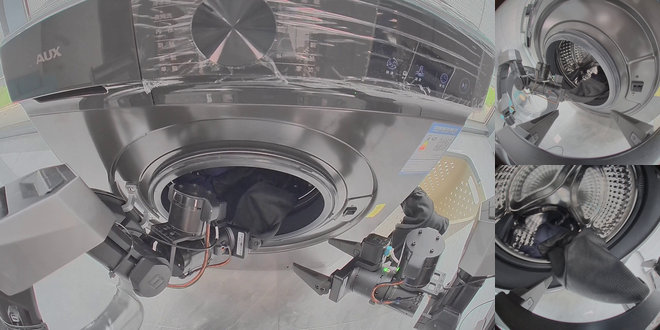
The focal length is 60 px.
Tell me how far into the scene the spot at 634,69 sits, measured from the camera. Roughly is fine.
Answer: 6 cm
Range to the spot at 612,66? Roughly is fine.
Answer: 8 cm
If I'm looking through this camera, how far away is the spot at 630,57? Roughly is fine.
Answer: 5 cm
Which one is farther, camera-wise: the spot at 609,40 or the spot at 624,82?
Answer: The spot at 624,82
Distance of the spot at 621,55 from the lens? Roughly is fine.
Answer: 6 cm
